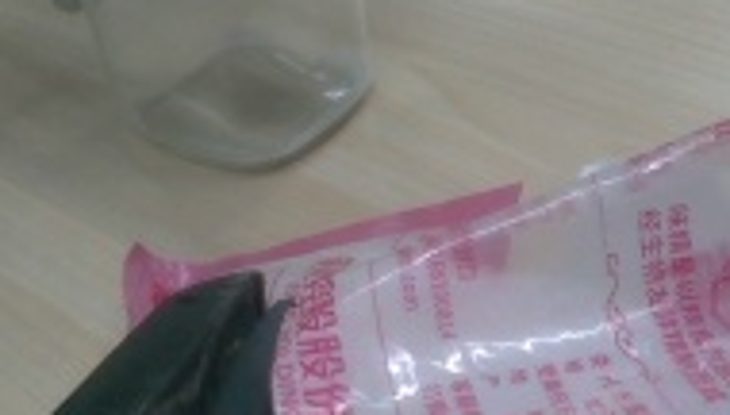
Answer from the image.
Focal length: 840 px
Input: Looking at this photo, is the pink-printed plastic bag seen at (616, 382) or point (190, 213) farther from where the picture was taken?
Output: Point (190, 213).
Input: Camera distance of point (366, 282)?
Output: 155 millimetres.
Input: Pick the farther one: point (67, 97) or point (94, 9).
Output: Point (67, 97).
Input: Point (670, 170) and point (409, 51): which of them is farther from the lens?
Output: Point (409, 51).
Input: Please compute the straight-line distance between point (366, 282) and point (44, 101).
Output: 206 millimetres.
